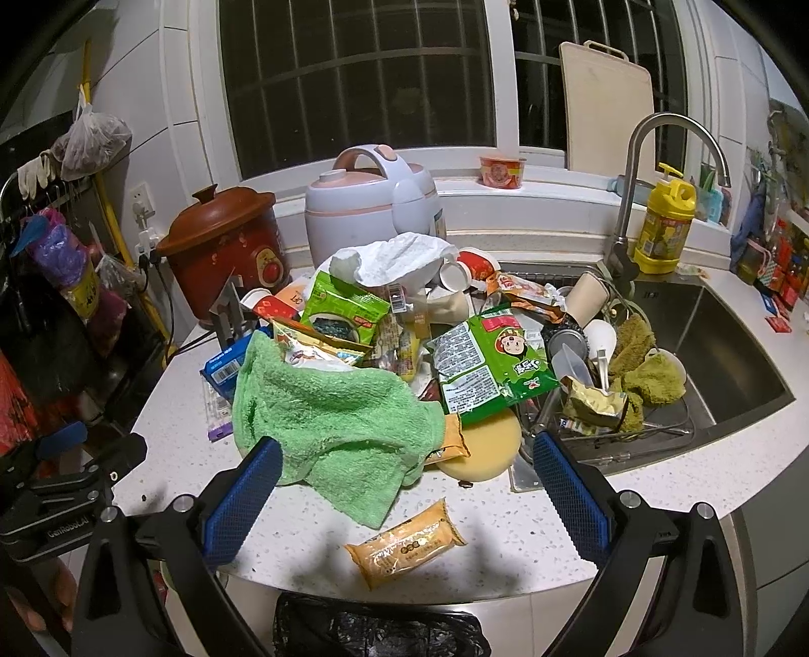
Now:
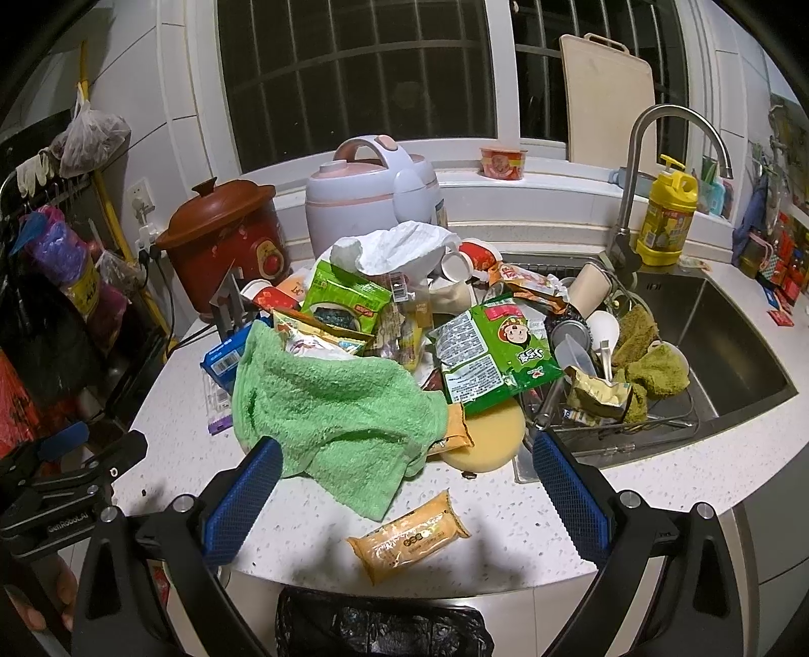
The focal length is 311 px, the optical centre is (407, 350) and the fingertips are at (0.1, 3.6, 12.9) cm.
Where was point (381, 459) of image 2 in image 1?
[379, 468]
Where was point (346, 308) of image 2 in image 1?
[345, 319]
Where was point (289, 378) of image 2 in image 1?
[289, 389]
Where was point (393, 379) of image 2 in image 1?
[391, 390]
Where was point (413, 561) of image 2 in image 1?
[410, 568]
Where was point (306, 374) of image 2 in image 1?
[305, 385]
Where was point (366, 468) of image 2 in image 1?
[364, 477]
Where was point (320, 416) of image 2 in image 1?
[319, 426]
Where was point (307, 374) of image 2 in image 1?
[306, 386]
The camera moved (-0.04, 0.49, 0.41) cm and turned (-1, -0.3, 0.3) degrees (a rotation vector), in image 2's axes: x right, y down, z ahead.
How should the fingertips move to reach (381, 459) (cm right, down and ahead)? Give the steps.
Match in image 1: (379, 468)
Lens distortion: small
Corrected for the turn = (379, 468) rotated by (1, 0.3, -0.3) degrees = (381, 462)
Disparity in y = 462 - 459 = 3 px, too small to triangulate
Estimated depth ~ 22.6 cm
Right of the camera ~ -1.9 cm
Down from the camera ~ 8.3 cm
Offset = (right, down, depth) - fingertips = (-1.9, 8.3, 22.6) - (0.1, 3.6, 12.9) = (-2.0, 4.7, 9.7) cm
Would the fingertips close on that exact spot? no
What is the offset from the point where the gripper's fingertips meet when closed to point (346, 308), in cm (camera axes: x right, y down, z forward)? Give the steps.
Match in image 1: (345, 319)
Lens distortion: small
Corrected for the turn = (345, 319) rotated by (1, 0.3, -0.3) degrees = (346, 314)
Disparity in y = 314 - 308 = 6 px, too small to triangulate
Estimated depth ~ 29.3 cm
Right of the camera = (x - centre x) * depth / focal length = (346 - 407) * 29.3 / 311 = -5.7 cm
Down from the camera = (y - centre y) * depth / focal length = (308 - 350) * 29.3 / 311 = -4.0 cm
Offset = (right, down, depth) - fingertips = (-5.7, -4.0, 29.3) - (0.1, 3.6, 12.9) = (-5.8, -7.6, 16.4) cm
Would the fingertips close on that exact spot? no
